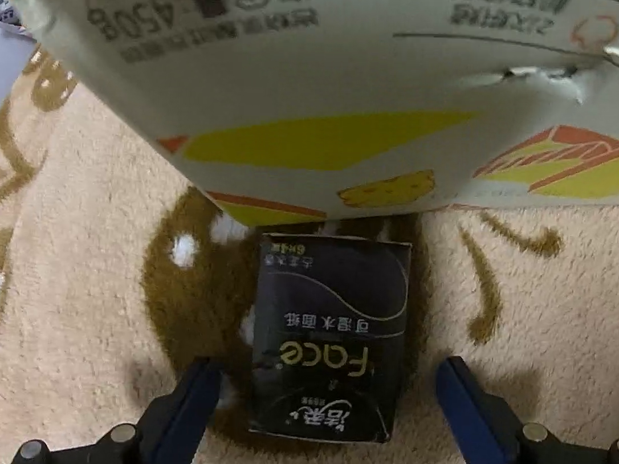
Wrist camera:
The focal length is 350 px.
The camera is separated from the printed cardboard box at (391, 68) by 0.043 m.
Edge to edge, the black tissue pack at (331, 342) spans 0.046 m.
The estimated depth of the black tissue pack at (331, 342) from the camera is 0.101 m.
